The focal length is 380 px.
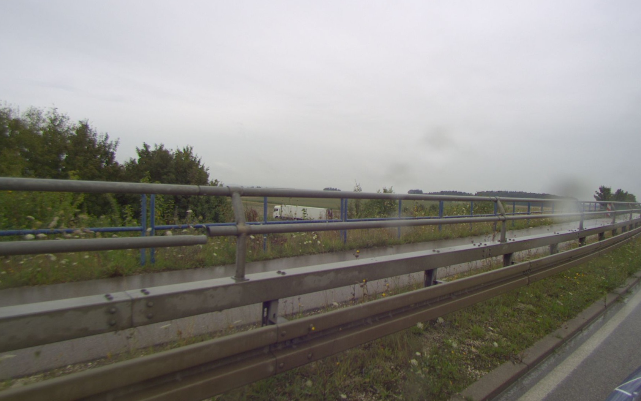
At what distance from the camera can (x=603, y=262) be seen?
307 inches

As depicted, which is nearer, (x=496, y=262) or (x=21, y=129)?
(x=496, y=262)

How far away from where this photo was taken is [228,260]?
244 inches

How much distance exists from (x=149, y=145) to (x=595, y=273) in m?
24.6

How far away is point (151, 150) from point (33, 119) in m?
6.28

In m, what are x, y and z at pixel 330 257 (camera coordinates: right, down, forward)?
(0.19, 1.02, 6.97)

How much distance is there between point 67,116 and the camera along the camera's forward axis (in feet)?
72.0

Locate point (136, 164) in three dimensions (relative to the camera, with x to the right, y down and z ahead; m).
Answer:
(-11.16, -2.10, 22.99)

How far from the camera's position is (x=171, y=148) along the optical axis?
2462cm

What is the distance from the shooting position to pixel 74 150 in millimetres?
20861

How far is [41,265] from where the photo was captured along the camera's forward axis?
4.68 m

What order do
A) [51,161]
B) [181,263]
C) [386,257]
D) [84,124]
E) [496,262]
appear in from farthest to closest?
[84,124] → [51,161] → [386,257] → [496,262] → [181,263]

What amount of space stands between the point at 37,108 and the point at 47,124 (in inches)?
35.1

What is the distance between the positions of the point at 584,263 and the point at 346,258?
461 cm

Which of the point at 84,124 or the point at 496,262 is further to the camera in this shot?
the point at 84,124

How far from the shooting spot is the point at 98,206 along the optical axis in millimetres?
20604

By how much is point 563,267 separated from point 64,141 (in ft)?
79.2

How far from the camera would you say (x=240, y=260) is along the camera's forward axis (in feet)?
20.9

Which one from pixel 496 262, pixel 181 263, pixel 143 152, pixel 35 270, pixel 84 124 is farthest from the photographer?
pixel 143 152

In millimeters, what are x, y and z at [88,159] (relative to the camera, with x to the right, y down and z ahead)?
(-12778, -2141, 20947)

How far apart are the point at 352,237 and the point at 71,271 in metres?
5.42

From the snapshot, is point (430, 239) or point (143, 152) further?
point (143, 152)

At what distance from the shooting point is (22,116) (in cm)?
2192
